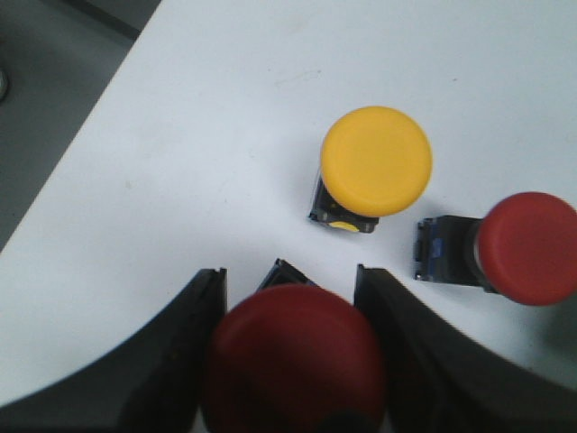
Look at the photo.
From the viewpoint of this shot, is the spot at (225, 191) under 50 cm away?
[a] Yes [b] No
[a] Yes
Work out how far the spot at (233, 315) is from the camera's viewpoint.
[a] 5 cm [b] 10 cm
[b] 10 cm
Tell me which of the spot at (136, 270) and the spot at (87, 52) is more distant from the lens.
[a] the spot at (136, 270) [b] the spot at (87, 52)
[b] the spot at (87, 52)
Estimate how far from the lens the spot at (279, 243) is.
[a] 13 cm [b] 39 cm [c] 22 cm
[c] 22 cm
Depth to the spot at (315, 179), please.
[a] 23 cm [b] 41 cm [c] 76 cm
[a] 23 cm
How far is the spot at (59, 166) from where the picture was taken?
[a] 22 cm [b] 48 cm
[a] 22 cm
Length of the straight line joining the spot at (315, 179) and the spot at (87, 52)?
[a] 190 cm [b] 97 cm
[b] 97 cm
